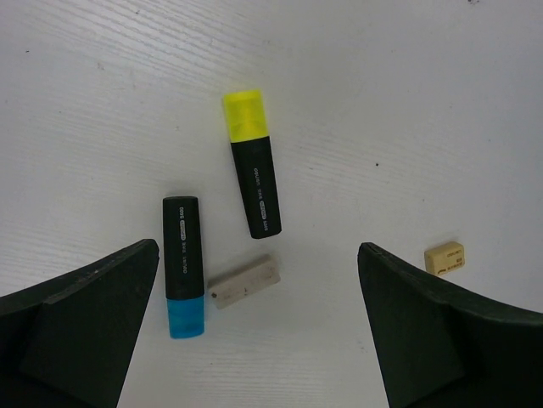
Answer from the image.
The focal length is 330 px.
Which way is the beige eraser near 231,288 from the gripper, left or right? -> Left.
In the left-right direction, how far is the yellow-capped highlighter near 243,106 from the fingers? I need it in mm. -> 11 millimetres left.
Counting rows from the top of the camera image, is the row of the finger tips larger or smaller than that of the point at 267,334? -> Smaller.
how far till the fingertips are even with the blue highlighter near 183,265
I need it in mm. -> Roughly 35 millimetres.
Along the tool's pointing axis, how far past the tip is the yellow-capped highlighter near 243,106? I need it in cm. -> Roughly 10.8 centimetres.
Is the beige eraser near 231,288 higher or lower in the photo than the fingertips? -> Lower.
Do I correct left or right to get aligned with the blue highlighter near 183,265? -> Left.
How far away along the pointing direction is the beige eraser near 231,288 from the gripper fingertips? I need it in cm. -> Roughly 3.0 centimetres.
